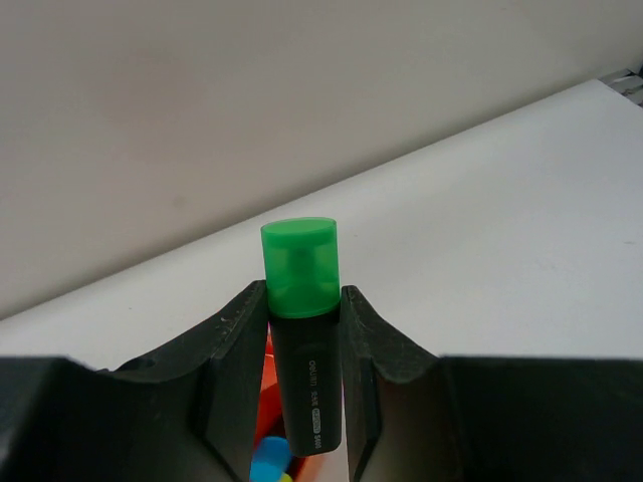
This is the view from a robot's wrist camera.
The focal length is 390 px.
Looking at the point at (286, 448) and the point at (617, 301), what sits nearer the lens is the point at (286, 448).
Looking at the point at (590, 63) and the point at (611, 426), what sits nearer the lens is the point at (611, 426).
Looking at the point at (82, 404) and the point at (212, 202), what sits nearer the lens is the point at (82, 404).
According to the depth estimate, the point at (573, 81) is 56.9cm from the camera.
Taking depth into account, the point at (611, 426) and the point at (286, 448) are 28.0cm apart.
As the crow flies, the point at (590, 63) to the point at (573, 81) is 2.8cm.
